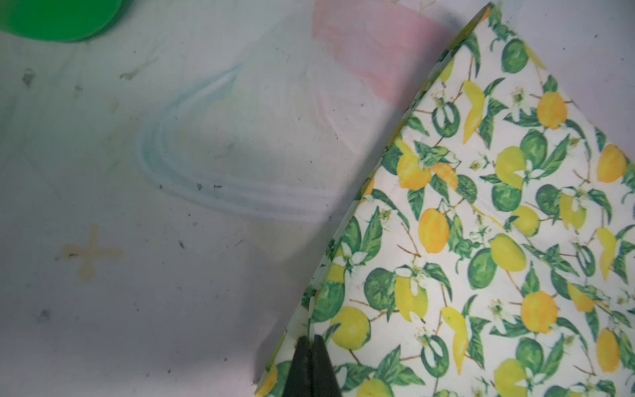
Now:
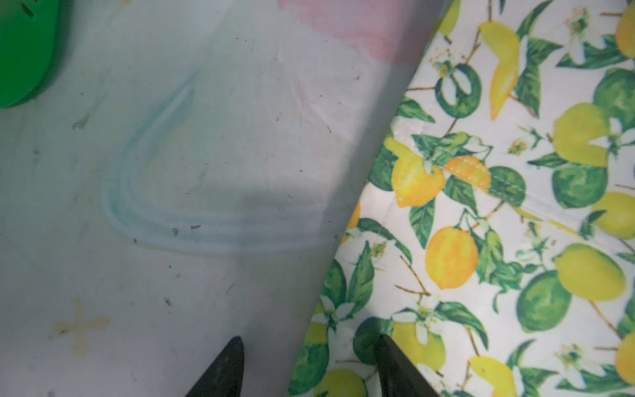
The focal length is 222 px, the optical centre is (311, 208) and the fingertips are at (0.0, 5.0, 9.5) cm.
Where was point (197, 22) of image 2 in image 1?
[247, 27]
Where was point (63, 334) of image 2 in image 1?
[71, 257]
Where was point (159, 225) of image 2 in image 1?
[186, 178]
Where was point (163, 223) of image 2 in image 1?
[190, 177]
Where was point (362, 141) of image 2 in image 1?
[359, 151]
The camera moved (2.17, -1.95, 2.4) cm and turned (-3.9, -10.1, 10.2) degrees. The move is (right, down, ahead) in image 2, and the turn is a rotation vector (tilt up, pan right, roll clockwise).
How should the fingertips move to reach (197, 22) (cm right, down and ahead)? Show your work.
Same point in image 1: (247, 27)
Lens distortion: small
Corrected for the turn = (247, 27) rotated by (3.9, 10.1, -10.2) degrees = (253, 21)
Disparity in x = 253 - 197 = 56 px
Pixels from centre = 253 - 311 = -58 px
Depth = (focal length * move right - pixels from centre * move ahead) / disparity = (222 * 2.17 - (-58) * 2.4) / 56 = (481.74 - (-139.2)) / 56 = 620.94 / 56 = 11.1 cm
Right of the camera ~ -5.7 cm
Down from the camera ~ -8.7 cm
Offset = (right, down, depth) - fingertips = (-5.7, -8.7, 11.1) - (0.0, 5.0, 9.5) = (-5.7, -13.7, 1.6) cm
Between the fingers? no
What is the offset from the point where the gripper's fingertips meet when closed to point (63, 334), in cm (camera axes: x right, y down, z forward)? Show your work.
Same point in image 1: (71, 257)
Lens distortion: small
Corrected for the turn = (71, 257) rotated by (3.9, 10.1, -10.2) degrees = (154, 267)
Disparity in x = 154 - 63 = 91 px
Pixels from centre = 154 - 311 = -157 px
Depth = (focal length * move right - pixels from centre * move ahead) / disparity = (222 * 2.17 - (-157) * 2.4) / 91 = (481.74 - (-376.8)) / 91 = 858.54 / 91 = 9.4 cm
Right of the camera ~ -10.6 cm
Down from the camera ~ 5.0 cm
Offset = (right, down, depth) - fingertips = (-10.6, 5.0, 9.4) - (0.0, 5.0, 9.5) = (-10.6, 0.0, -0.1) cm
Between the fingers? no
